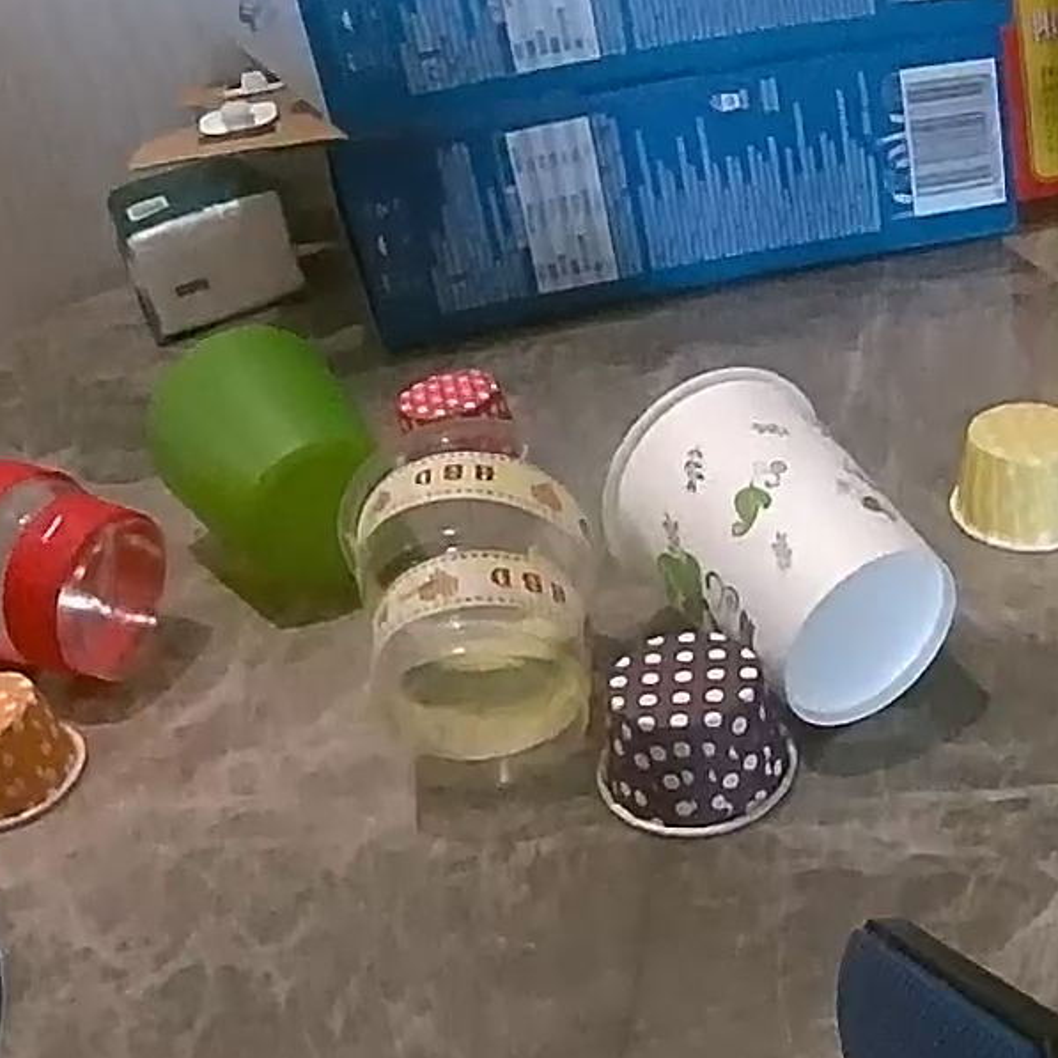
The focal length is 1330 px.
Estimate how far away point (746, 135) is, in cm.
52.9
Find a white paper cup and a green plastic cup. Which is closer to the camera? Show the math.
White paper cup: at (768, 539), depth ~ 30.1 cm
Green plastic cup: at (259, 461), depth ~ 40.3 cm
Compare the depths: 30.1 < 40.3
Answer: white paper cup
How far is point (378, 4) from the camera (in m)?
0.49
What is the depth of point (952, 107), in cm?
52.0
